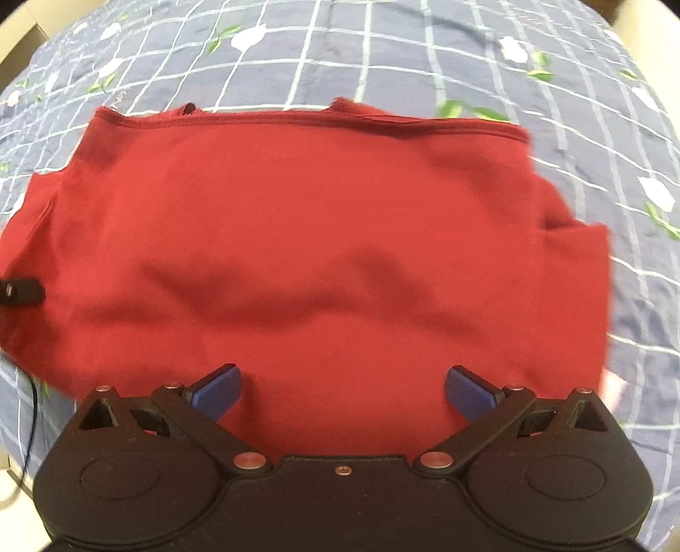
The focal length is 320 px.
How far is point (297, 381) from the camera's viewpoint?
166 mm

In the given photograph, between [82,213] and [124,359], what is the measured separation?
14.9 cm

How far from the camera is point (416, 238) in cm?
18.7

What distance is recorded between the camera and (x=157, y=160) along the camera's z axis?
0.21m

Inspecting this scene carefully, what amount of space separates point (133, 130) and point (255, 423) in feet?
0.91

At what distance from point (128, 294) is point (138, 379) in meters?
0.06

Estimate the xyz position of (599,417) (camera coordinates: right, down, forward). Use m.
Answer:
(0.073, 0.035, 0.063)

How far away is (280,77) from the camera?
248mm

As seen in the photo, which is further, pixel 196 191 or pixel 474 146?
pixel 196 191

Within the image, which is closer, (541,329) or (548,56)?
(541,329)

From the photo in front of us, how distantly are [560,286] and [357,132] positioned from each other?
17.2 cm

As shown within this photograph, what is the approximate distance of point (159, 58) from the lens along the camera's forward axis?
0.28m

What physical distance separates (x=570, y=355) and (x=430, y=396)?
93 millimetres

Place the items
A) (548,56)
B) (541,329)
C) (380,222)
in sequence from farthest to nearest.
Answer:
(548,56) → (380,222) → (541,329)

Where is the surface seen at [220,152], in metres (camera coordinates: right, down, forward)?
(-0.094, -0.107, 0.212)

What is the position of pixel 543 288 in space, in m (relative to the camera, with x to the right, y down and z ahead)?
(0.121, -0.003, 0.166)

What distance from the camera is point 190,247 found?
0.625 ft

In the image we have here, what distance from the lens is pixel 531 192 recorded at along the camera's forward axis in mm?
167

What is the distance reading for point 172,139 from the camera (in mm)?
220

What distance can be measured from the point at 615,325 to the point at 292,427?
241 mm

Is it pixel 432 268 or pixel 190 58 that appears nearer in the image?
pixel 432 268

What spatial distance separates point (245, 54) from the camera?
26.0cm

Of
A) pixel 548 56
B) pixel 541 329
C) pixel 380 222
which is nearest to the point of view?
pixel 541 329
